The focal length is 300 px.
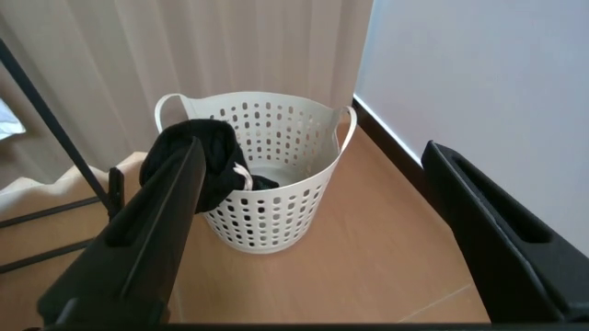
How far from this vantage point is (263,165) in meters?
1.03

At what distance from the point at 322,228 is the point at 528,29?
693 millimetres

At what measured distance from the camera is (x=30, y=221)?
900mm

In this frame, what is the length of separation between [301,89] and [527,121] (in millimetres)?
726

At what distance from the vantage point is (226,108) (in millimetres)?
862

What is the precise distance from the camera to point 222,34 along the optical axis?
0.88 meters

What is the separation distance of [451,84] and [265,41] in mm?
573

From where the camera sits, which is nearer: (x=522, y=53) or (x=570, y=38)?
(x=570, y=38)

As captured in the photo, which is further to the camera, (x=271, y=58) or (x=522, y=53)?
(x=271, y=58)

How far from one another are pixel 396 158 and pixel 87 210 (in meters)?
1.06

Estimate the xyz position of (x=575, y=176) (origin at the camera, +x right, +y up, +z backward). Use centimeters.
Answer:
(59.1, -2.3, -61.8)

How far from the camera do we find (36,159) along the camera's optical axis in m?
0.90

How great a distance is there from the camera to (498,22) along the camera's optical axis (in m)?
0.67

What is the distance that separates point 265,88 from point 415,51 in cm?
51.5

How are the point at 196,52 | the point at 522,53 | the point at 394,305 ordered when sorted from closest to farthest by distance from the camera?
the point at 522,53 < the point at 394,305 < the point at 196,52

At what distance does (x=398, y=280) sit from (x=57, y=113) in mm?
1057

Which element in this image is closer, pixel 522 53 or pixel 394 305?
pixel 522 53

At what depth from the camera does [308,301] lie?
2.502 feet

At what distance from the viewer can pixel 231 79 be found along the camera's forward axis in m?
1.01

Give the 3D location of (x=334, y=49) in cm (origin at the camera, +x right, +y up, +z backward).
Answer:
(15.2, 42.3, -108.3)

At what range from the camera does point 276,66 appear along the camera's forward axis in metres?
1.04

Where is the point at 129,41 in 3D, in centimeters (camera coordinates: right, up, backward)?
(-42.8, 32.6, -77.9)

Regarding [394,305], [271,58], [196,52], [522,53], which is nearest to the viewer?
[522,53]
